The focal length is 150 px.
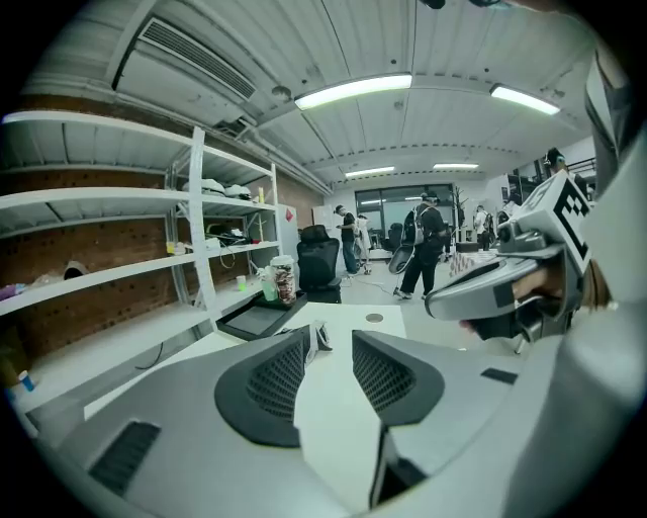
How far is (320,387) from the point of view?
242 mm

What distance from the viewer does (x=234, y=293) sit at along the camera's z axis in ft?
4.11

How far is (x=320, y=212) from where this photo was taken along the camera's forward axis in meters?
4.20

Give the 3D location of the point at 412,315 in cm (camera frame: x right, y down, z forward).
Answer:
(113.4, 75.6, 177.0)

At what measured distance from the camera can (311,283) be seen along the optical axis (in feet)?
5.50

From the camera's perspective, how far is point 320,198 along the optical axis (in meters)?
5.10

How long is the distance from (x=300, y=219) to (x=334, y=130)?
6.962ft

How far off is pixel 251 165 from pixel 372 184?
4389 millimetres

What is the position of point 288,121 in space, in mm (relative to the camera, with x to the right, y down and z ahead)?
(-582, -2109, 1879)

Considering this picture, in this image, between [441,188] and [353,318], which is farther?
[441,188]

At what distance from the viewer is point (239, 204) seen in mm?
1231

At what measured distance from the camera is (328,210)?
413.4cm

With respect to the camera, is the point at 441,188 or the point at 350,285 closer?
the point at 350,285

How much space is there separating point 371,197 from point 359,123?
3071 mm

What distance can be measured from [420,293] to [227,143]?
3.79m

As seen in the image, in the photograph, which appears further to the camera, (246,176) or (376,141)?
(376,141)

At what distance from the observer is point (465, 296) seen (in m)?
0.10

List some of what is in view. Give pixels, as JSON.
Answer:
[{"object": "person", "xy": [426, 244]}]
